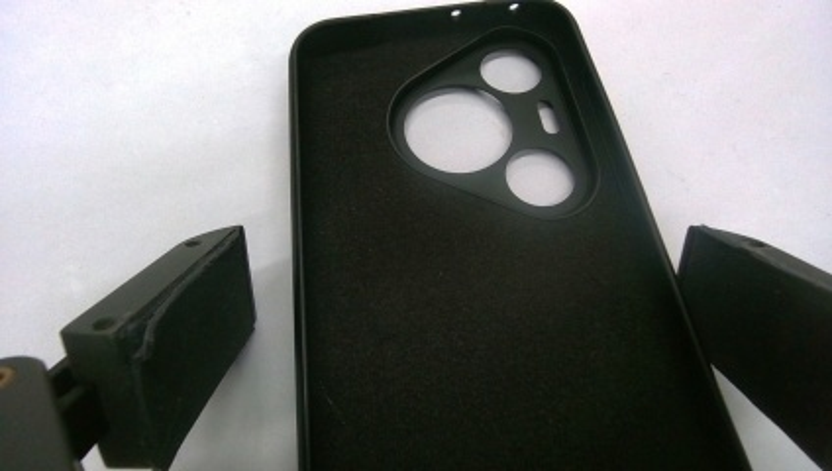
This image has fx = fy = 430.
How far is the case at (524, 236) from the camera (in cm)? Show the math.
Actual size ≈ 8.6 cm
Opposite edges: (295, 241), (658, 234)
Size in pixels = √((658 - 295)² + (241 - 234)²) = 363 px
Distance from the camera = focal length × actual size / size in pixels = 430 × 8.6 / 363 = 10.2 cm
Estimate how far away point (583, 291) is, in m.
0.097
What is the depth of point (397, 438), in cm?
8.0
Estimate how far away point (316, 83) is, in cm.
12.4
